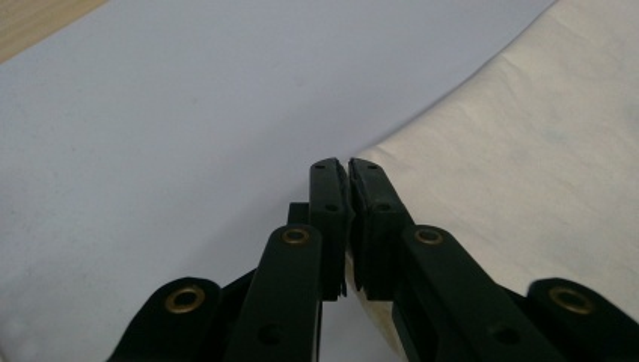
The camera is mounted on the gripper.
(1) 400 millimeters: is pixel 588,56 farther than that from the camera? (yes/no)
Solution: no
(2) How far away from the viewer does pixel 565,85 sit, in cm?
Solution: approx. 19.5 centimeters
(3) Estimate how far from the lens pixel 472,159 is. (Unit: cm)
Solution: approx. 17.9 centimeters
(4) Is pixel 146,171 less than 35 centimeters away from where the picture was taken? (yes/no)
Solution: yes
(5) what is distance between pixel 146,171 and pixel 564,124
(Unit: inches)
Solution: approx. 9.3 inches
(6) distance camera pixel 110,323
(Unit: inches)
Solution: approx. 6.1 inches
